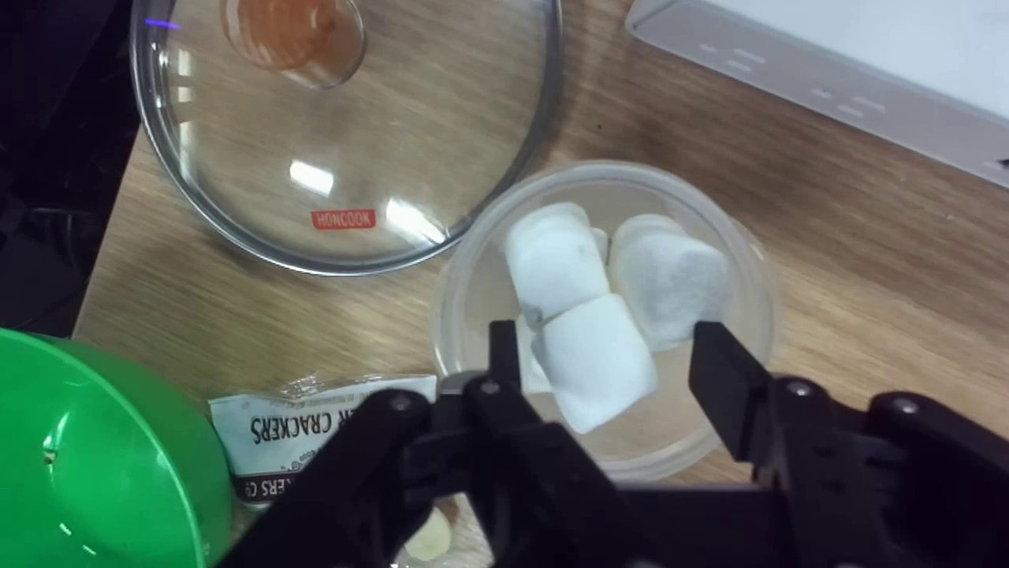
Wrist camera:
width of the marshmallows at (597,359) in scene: 0.028 m
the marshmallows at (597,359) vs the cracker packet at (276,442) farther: the cracker packet
